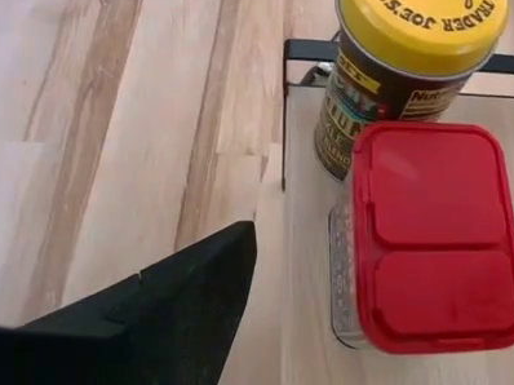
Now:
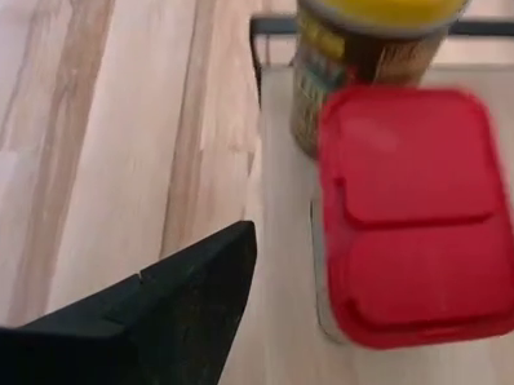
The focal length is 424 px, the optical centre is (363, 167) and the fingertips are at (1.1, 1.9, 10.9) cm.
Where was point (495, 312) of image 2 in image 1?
[500, 327]
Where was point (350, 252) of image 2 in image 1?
[377, 269]
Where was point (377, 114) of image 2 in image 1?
[405, 147]
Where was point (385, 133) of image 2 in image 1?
[411, 165]
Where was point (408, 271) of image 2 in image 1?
[427, 288]
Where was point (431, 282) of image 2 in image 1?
[446, 299]
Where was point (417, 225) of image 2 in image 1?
[435, 248]
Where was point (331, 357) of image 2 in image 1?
[341, 357]
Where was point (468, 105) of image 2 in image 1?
[484, 142]
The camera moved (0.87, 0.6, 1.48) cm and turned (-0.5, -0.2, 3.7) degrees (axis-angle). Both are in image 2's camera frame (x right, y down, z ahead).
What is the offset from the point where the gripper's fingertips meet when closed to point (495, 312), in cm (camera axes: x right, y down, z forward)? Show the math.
Match in image 1: (500, 327)
Lens distortion: small
Without the rotation = (500, 327) rotated by (0.5, 0.2, -3.7) degrees = (511, 314)
Parallax in x = 511 - 495 = 16 px
Pixels from centre = 511 - 363 = 148 px
Depth = (focal length * move right - pixels from centre * move ahead) / parallax = (424 * 0.87 - 148 * 1.48) / 16 = (368.88 - 219.04) / 16 = 149.84 / 16 = 9.4 cm
Right of the camera = (x - centre x) * depth / focal length = (495 - 363) * 9.4 / 424 = 2.9 cm
Down from the camera = (y - centre y) * depth / focal length = (312 - 167) * 9.4 / 424 = 3.2 cm
Offset = (right, down, depth) - fingertips = (2.9, 3.2, 9.4) - (1.1, 1.9, 10.9) = (1.8, 1.3, -1.5) cm
Between the fingers? yes
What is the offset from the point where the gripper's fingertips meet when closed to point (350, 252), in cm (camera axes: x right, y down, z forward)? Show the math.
Match in image 1: (377, 269)
Lens distortion: small
Without the rotation = (377, 269) rotated by (0.5, 0.2, -3.7) degrees = (385, 264)
Parallax in x = 385 - 350 = 35 px
Pixels from centre = 385 - 363 = 22 px
Depth = (focal length * move right - pixels from centre * move ahead) / parallax = (424 * 0.87 - 22 * 1.48) / 35 = (368.88 - 32.56) / 35 = 336.32 / 35 = 9.6 cm
Right of the camera = (x - centre x) * depth / focal length = (350 - 363) * 9.6 / 424 = -0.3 cm
Down from the camera = (y - centre y) * depth / focal length = (252 - 167) * 9.6 / 424 = 1.9 cm
Offset = (right, down, depth) - fingertips = (-0.3, 1.9, 9.6) - (1.1, 1.9, 10.9) = (-1.4, 0.0, -1.3) cm
Between the fingers? yes
